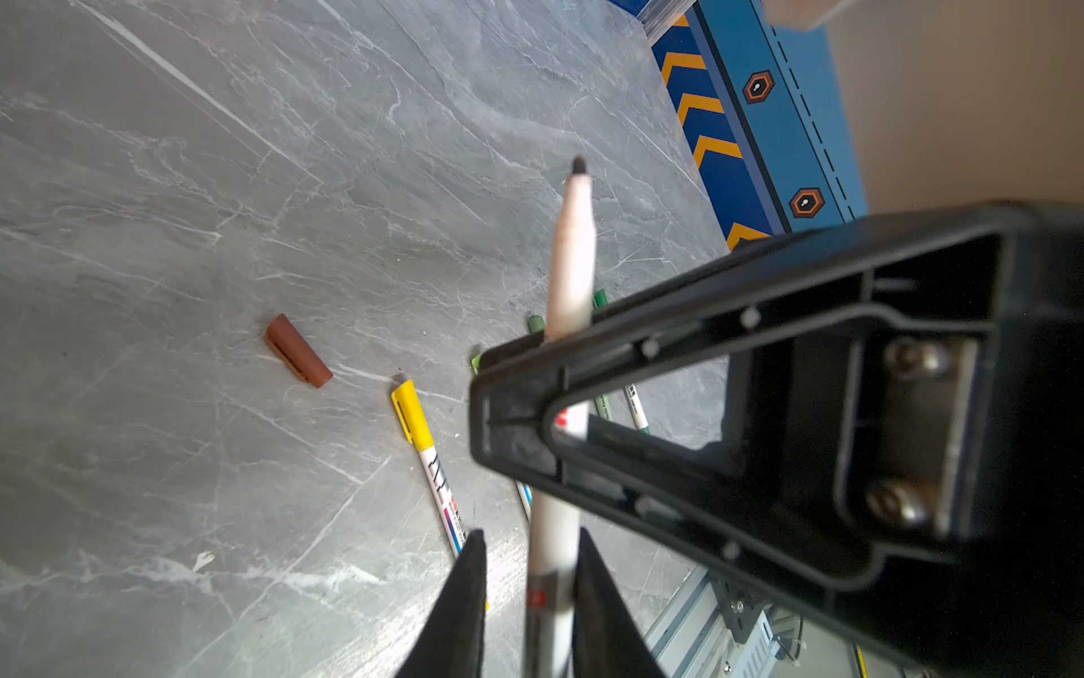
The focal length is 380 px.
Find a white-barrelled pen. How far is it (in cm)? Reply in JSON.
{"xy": [555, 516], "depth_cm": 7.7}
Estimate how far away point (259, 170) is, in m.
0.230
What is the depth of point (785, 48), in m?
0.589
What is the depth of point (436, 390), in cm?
26.0
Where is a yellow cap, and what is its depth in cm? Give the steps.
Position in the image: (404, 396)
Opposite edges: (400, 386), (423, 450)
Apparent size = sqrt((423 - 400)^2 + (450 - 386)^2) = 68 px
Actual size: about 4.0 cm
Depth = focal length * actual size / apparent size = 380 * 4.0 / 68 = 22.4 cm
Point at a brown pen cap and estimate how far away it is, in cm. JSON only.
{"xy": [288, 344], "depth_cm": 20.7}
